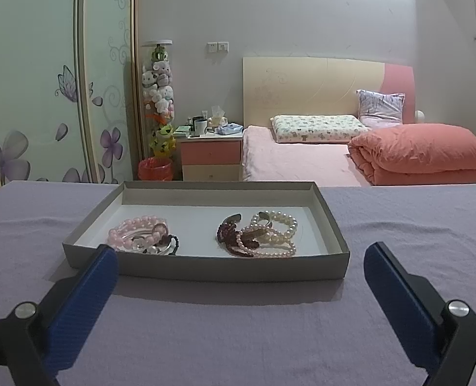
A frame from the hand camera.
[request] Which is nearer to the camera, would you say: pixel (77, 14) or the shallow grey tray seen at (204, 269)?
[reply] shallow grey tray seen at (204, 269)
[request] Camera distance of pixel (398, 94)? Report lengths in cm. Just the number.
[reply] 211.0
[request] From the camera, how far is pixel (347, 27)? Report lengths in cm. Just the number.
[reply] 201.0
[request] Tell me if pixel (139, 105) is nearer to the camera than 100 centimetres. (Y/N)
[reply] N.
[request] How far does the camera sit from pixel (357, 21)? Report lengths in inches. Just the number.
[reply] 78.1
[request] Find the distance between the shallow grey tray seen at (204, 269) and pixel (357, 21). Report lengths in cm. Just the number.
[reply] 243.5
